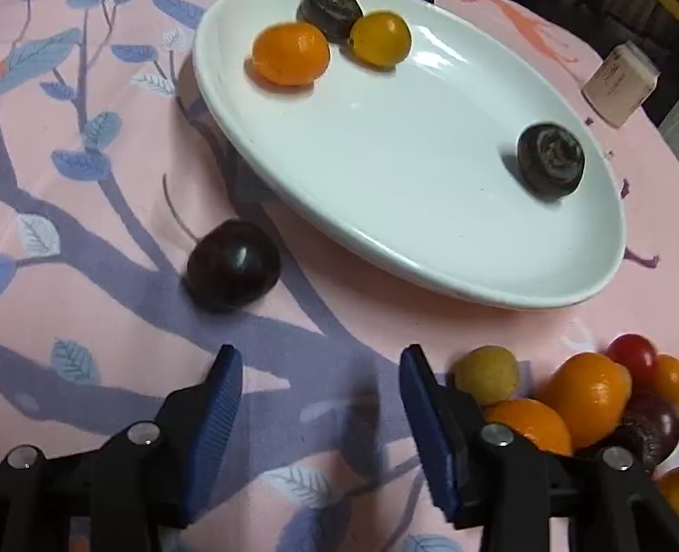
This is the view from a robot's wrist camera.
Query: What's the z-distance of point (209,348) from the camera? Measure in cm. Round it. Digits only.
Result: 13
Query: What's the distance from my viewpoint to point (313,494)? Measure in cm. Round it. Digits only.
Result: 12
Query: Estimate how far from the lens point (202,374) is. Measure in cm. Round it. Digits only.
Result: 12
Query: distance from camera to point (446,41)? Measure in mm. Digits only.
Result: 272
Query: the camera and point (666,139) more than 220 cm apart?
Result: nope
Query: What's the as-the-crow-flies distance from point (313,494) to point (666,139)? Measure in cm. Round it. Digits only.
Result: 177
